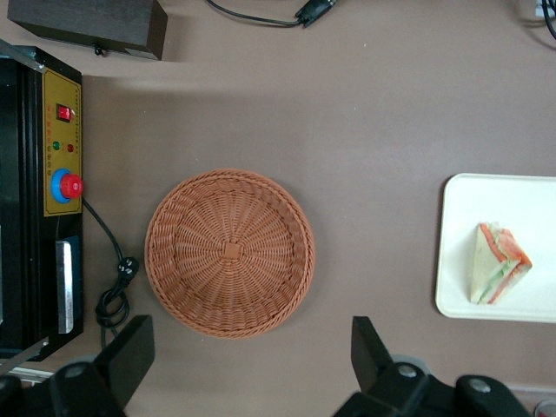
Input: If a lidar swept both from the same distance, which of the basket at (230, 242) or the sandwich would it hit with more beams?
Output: The basket.
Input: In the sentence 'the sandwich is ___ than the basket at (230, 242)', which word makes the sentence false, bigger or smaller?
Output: Bigger.
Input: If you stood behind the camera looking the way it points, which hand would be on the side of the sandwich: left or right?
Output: Right.
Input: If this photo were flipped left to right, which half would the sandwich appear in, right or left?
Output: Left.
